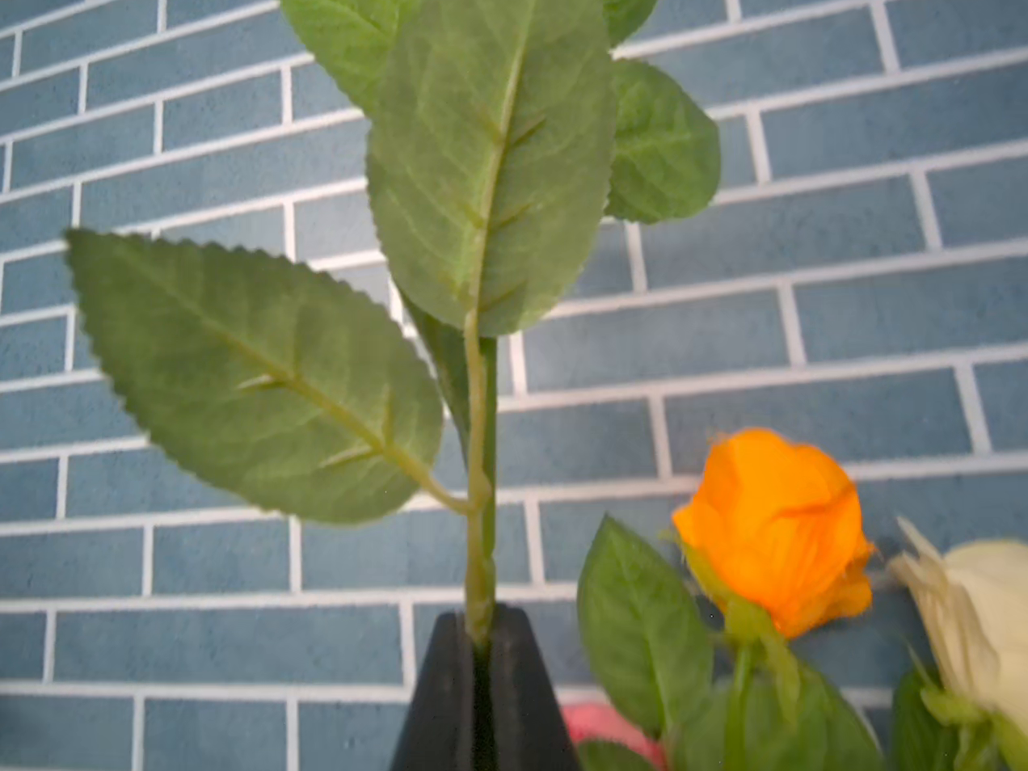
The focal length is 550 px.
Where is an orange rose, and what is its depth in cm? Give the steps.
Pixel: (770, 520)
Opposite edges: (730, 589), (844, 473)
Apparent size = √((844 − 730)² + (589 − 473)²) = 163 px
True size ≈ 5.5 cm
Depth = focal length × true size / apparent size = 550 × 5.5 / 163 = 18.6 cm
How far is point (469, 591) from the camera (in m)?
0.09
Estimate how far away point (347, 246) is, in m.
0.31
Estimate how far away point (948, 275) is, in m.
0.24
